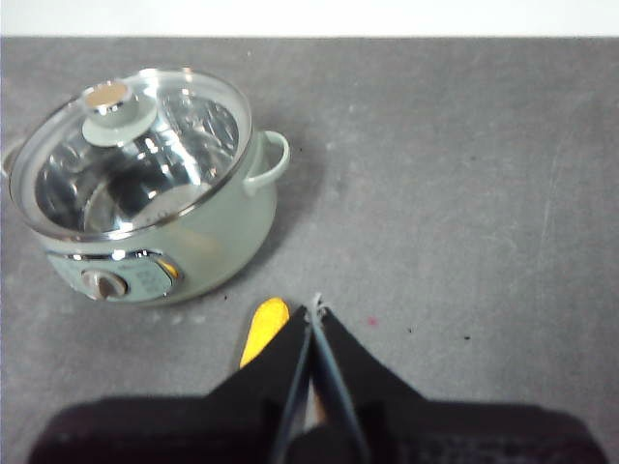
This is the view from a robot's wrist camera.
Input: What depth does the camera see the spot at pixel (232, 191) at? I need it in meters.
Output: 0.396 m
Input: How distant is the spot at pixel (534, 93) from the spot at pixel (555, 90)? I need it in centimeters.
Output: 2.8 cm
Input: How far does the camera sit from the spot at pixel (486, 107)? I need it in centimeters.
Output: 59.6 cm
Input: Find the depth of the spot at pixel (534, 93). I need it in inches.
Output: 23.7 in
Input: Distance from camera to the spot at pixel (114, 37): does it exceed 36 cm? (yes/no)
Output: yes
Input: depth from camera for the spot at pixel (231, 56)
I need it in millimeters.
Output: 745 mm
